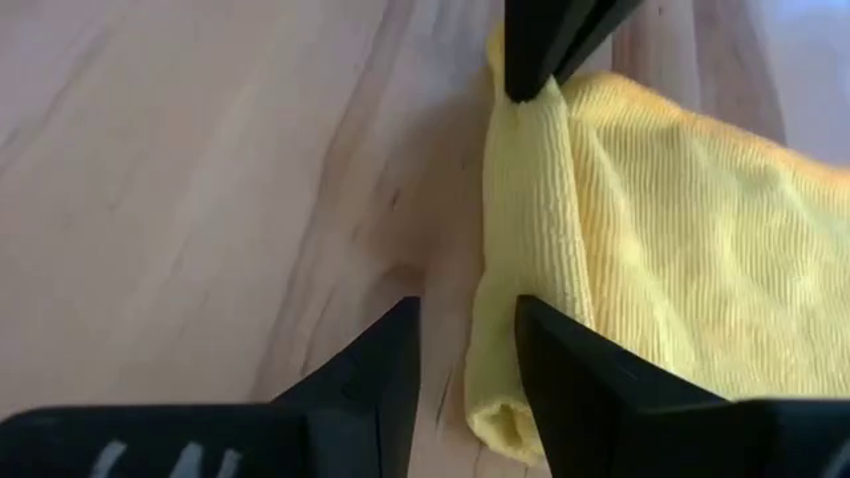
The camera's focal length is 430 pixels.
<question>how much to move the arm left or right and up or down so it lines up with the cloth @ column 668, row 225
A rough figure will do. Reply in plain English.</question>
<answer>To center the cloth @ column 668, row 225 on the tool axis, the gripper moves 7 centimeters right and 1 centimeter up.</answer>
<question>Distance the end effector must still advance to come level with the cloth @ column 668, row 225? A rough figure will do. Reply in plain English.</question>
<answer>The remaining forward travel before the fingers are even with the cloth @ column 668, row 225 is 5 centimeters.</answer>
